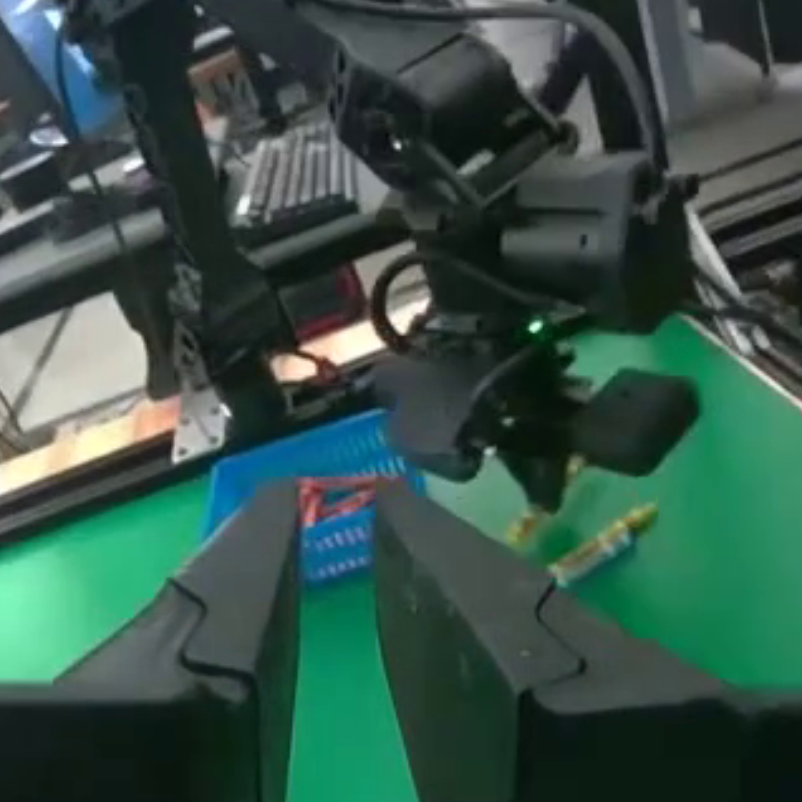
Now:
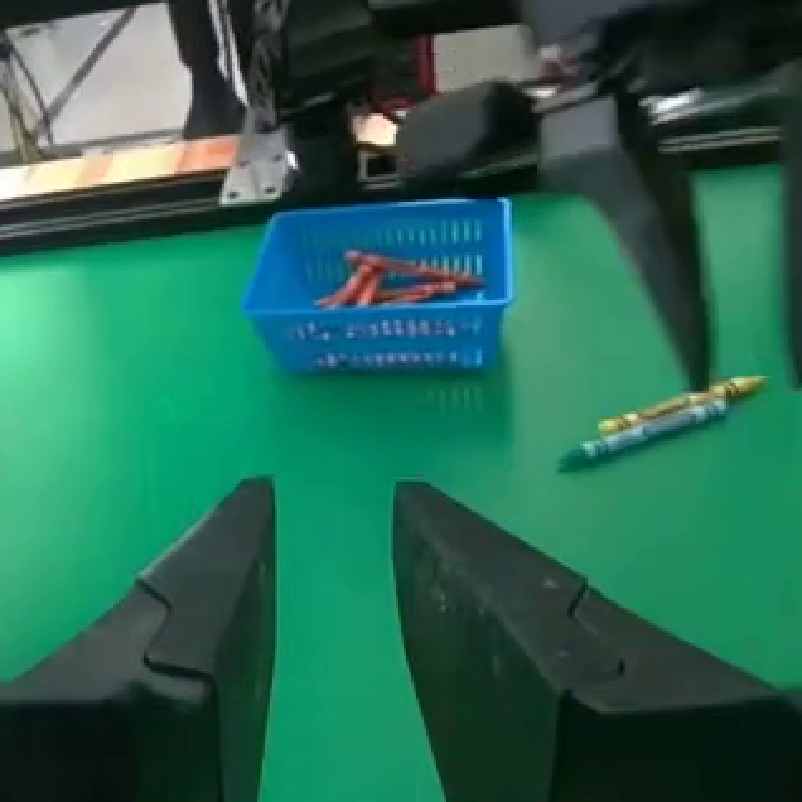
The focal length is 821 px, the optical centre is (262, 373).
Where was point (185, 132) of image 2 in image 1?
[147, 387]
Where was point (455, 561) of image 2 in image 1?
on the gripper
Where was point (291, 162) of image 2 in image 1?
[226, 412]
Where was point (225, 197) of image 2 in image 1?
[176, 455]
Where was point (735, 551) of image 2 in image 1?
hidden
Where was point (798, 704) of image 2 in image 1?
on the gripper
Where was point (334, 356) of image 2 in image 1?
hidden
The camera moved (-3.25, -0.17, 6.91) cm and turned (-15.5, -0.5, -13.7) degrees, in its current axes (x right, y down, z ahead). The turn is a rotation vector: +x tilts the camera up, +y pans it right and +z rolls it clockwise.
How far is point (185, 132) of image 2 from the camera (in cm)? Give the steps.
In image 1: (147, 387)
Lens distortion: small
With the camera's turn undone = (147, 387) rotated by (15.5, 0.5, 13.7) degrees = (177, 134)
Disparity in x = 177 - 185 = -8 px, too small to triangulate
Depth ~ 289.3 cm
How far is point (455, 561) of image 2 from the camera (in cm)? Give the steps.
In image 1: it moves with the camera, so can't triangulate
Depth ~ 8.0 cm
